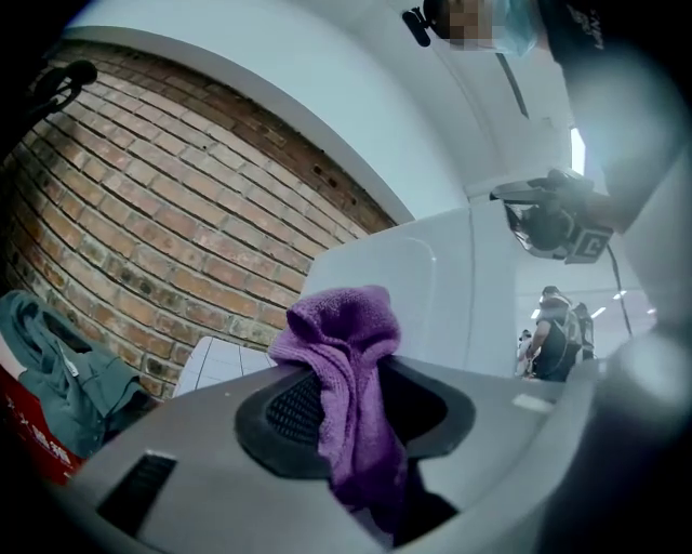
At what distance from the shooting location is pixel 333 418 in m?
0.083

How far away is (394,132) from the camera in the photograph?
0.668m

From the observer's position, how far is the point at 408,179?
0.693 m

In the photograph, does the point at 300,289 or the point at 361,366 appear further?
the point at 300,289

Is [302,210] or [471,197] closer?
[302,210]

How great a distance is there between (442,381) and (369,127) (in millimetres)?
835

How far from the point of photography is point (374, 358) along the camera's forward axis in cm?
9.8

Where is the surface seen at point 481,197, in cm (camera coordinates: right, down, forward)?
(172.2, -102.9, 163.8)

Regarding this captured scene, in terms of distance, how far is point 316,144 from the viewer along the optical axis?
498 millimetres

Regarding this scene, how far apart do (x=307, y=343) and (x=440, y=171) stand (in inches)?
59.99

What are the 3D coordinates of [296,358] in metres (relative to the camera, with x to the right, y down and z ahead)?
(-0.030, 0.048, 0.089)

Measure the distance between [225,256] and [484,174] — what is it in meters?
2.719

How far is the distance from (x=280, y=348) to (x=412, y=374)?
0.079 meters

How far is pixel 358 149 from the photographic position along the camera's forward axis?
491 mm

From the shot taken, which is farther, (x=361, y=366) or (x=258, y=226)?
(x=258, y=226)

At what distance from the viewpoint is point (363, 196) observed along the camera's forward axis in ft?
2.277

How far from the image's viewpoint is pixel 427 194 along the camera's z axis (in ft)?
2.721
